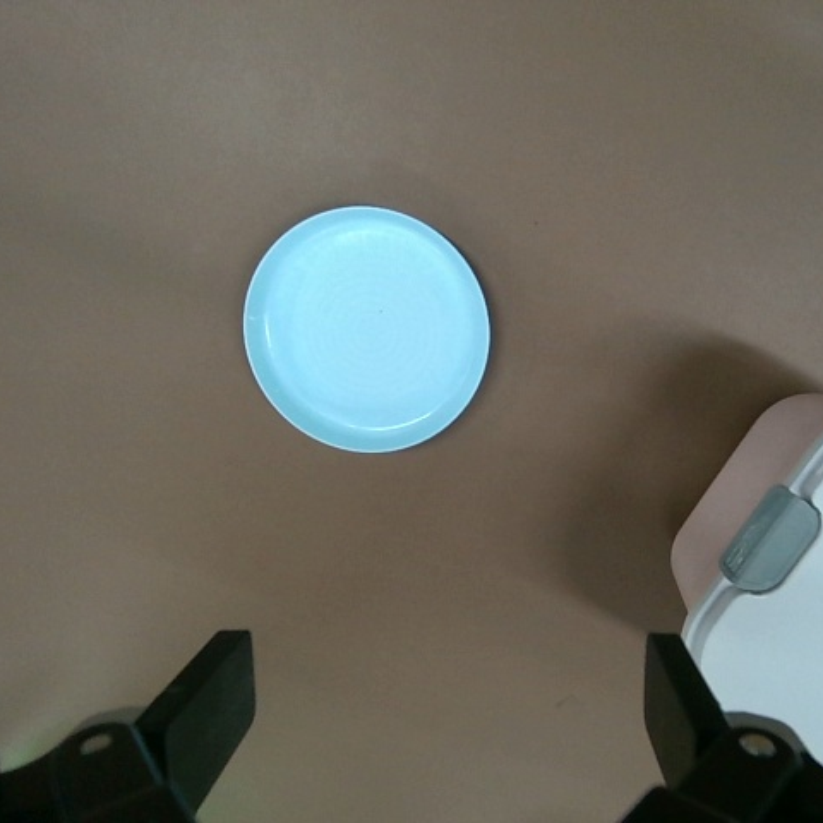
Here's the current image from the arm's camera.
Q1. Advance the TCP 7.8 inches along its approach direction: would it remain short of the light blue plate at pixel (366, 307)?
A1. Yep.

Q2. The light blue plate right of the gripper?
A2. Nope.

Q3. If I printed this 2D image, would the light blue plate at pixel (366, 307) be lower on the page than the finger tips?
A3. Nope.

